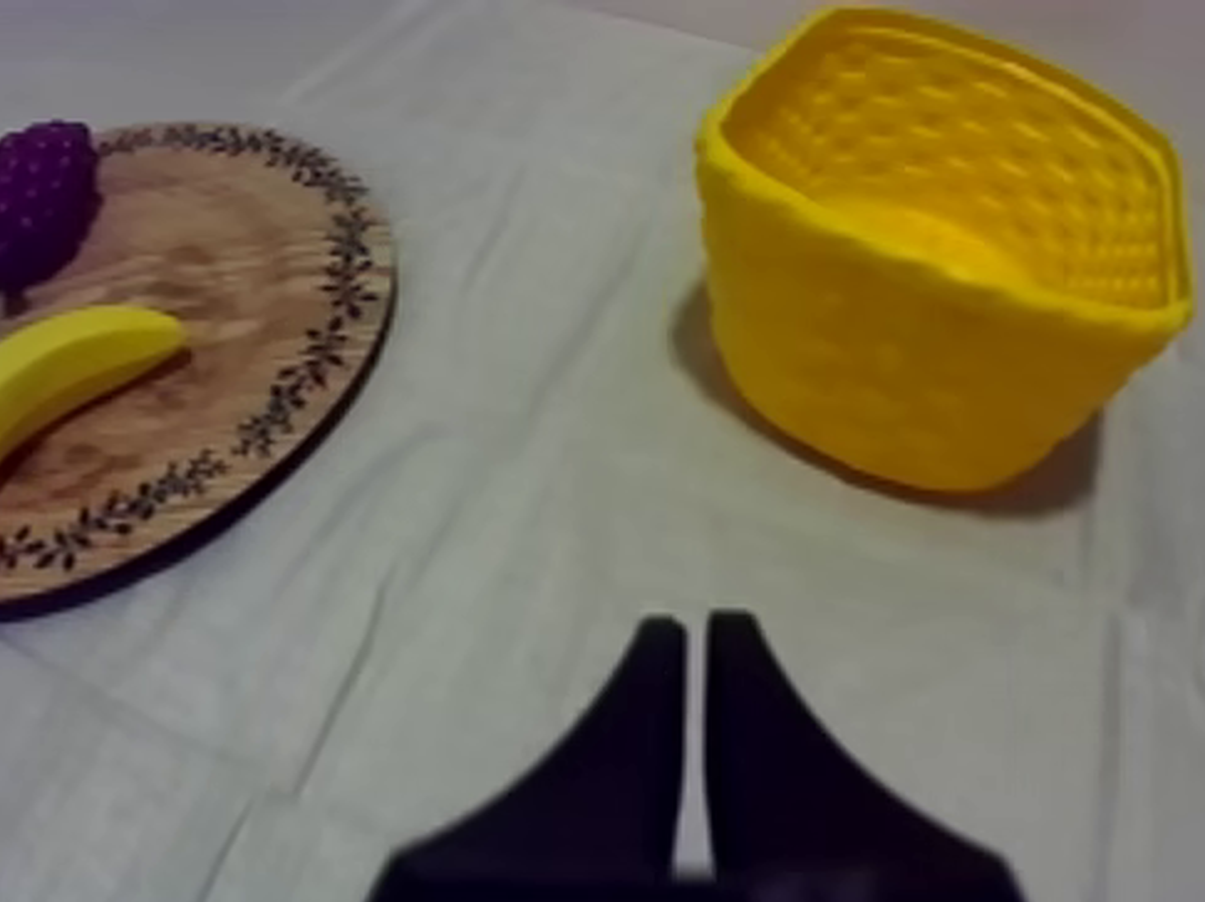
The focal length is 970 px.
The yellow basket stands 11 cm high.
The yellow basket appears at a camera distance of 47 cm.
